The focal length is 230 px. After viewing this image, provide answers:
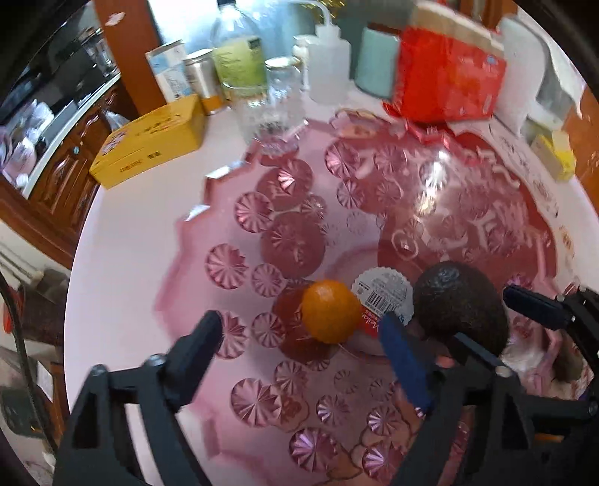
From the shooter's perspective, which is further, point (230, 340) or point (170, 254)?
point (170, 254)

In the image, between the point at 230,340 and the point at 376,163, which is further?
the point at 376,163

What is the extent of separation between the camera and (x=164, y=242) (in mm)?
207

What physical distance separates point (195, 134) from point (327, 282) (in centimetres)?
25.8

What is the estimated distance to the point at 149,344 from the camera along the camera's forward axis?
0.163 meters

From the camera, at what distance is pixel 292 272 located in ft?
0.580

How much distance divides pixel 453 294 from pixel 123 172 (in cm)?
40.1

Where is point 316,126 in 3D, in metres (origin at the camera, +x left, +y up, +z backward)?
(-0.015, 0.101, -0.163)

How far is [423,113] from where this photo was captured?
251 millimetres

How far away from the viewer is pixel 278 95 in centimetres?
19.3

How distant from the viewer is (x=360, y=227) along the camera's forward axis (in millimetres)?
192

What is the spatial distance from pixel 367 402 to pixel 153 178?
337mm

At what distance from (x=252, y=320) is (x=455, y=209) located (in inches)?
7.42

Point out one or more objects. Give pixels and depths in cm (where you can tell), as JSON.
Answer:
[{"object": "tabletop", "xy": [124, 269], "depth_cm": 19.7}, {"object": "clear glass jar", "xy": [277, 112]}, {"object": "yellow box", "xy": [150, 142], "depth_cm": 23.1}, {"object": "small orange", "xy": [330, 312], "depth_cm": 13.1}]

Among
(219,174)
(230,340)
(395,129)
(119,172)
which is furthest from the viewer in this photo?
(119,172)

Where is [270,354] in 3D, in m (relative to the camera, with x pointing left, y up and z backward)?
(0.017, -0.064, -0.135)

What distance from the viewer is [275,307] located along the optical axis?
0.512 feet

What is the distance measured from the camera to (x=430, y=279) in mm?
133
